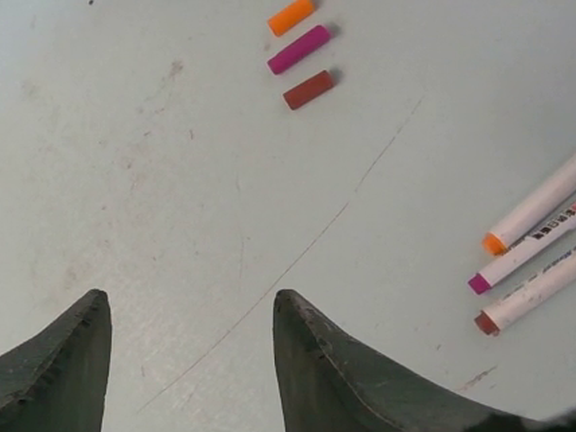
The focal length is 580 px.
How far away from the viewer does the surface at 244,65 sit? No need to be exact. Around 399 mm.
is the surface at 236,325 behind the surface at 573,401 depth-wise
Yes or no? Yes.
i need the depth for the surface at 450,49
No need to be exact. Around 353 mm.
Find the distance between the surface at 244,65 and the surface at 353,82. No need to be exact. Around 79 mm.
